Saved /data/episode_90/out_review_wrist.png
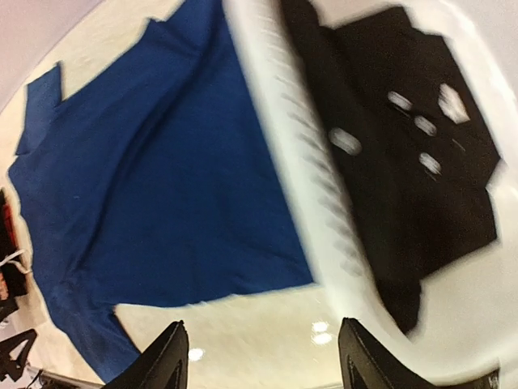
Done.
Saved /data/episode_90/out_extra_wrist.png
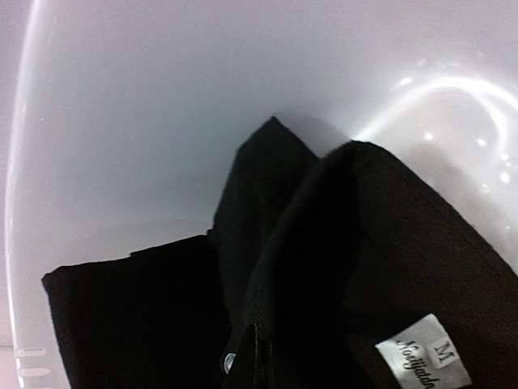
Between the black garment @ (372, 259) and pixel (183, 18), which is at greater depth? The black garment @ (372, 259)
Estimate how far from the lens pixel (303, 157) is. 11.3 cm
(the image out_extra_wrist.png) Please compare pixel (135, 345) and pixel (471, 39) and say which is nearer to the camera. Pixel (471, 39)
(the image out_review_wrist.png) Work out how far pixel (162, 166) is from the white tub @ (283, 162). 23.3 cm
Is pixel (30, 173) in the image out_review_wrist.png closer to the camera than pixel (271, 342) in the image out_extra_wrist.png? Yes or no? No
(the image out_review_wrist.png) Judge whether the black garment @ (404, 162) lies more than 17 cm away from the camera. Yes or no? Yes
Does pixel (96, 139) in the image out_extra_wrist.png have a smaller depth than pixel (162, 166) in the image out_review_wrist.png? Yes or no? Yes
